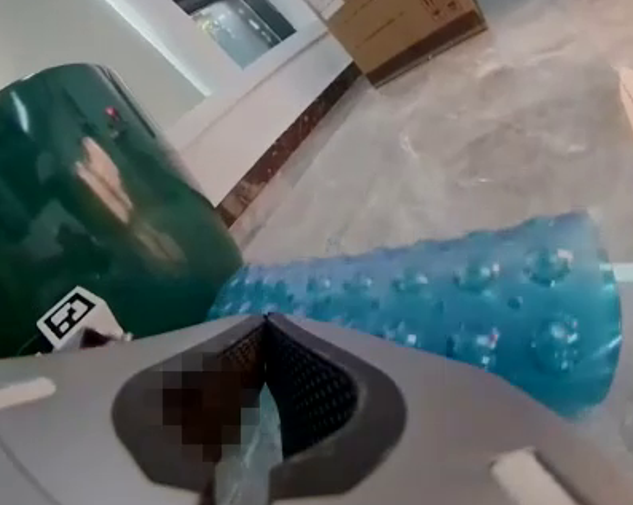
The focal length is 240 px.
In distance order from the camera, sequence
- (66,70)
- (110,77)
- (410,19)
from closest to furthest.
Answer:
(66,70)
(110,77)
(410,19)

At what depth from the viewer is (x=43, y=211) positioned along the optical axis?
0.17 m

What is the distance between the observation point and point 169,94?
0.83m

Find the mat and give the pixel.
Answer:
(475, 285)

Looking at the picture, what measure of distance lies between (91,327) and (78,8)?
1.55m

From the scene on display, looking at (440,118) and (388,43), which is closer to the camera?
(440,118)

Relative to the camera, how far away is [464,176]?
291mm

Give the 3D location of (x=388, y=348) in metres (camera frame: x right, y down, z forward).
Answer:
(0.027, 0.036, 0.093)

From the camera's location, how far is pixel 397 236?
31.5cm

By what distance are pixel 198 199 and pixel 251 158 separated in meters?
0.54

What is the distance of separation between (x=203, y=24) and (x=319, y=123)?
107.6 centimetres

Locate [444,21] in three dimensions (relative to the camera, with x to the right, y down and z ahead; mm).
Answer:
(423, -646, 495)

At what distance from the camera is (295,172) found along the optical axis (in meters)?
0.78

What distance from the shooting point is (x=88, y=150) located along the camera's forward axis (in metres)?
0.22

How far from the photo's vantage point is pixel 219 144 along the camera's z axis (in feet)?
2.61

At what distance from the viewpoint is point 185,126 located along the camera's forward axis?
70.7 centimetres

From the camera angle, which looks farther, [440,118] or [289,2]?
[289,2]

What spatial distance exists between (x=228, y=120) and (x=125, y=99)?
0.56 metres
